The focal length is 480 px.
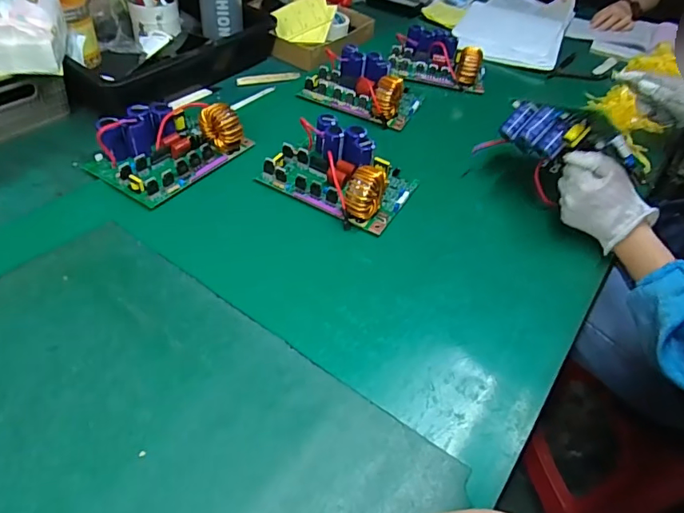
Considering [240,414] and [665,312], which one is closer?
[240,414]

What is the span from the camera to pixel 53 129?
709mm

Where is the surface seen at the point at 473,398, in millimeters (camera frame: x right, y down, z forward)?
(128, 138, 466)

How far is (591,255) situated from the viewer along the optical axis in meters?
0.61

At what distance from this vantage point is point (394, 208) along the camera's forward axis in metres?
0.64

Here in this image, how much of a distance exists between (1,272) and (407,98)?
2.133 feet

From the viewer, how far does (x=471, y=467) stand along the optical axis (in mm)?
416

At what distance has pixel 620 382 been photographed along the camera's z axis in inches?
28.44

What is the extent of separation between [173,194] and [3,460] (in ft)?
1.13

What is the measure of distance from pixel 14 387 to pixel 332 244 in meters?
0.35

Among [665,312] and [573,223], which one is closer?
[665,312]

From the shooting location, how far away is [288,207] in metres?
0.63

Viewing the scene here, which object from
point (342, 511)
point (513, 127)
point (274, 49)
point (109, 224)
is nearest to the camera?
point (342, 511)

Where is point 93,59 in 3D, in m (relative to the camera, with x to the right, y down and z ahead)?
(-0.416, -0.331, 0.802)

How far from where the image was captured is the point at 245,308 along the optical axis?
51.2cm

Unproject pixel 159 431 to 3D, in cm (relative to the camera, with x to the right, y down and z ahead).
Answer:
(-15.9, 15.3, 41.7)

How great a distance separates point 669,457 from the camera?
0.75m

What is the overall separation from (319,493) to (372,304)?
0.679 ft

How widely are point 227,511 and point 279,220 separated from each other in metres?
0.34

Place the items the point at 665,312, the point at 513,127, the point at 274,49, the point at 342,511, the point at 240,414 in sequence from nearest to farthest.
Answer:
the point at 342,511
the point at 240,414
the point at 665,312
the point at 513,127
the point at 274,49

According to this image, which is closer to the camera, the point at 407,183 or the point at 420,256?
the point at 420,256

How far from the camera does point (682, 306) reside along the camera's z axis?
0.51m

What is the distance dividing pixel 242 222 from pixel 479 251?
0.30 m
